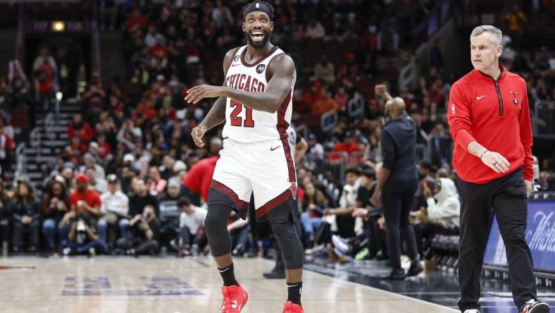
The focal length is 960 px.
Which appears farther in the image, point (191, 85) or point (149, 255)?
point (191, 85)

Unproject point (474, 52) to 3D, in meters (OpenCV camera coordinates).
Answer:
(1.22, -0.64, 5.94)

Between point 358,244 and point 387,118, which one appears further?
point 358,244

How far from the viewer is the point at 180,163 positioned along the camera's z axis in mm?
17953

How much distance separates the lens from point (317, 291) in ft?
27.7

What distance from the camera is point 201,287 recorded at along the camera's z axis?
8.84 m

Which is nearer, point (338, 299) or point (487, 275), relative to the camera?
point (338, 299)

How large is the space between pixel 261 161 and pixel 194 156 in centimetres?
1242

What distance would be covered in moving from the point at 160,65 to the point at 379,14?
782cm

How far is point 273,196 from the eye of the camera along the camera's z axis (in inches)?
240

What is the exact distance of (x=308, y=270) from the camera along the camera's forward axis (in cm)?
1120

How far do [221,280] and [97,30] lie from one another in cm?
2206

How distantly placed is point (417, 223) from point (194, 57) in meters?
16.4

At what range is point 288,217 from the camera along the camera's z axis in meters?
6.12

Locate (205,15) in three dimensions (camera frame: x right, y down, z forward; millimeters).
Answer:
(-2241, -4383, 29734)

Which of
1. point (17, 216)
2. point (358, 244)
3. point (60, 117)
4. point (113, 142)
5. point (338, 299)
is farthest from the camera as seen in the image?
point (60, 117)

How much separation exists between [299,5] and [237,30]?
2783 mm

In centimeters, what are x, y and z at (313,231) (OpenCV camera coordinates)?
(59, 125, 1595)

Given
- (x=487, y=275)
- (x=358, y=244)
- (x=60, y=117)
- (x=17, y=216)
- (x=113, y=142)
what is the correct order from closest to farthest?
(x=487, y=275), (x=358, y=244), (x=17, y=216), (x=113, y=142), (x=60, y=117)

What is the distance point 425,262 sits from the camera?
11.5 m

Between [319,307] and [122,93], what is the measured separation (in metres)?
19.7

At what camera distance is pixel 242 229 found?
1492cm

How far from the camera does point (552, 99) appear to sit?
67.0 feet
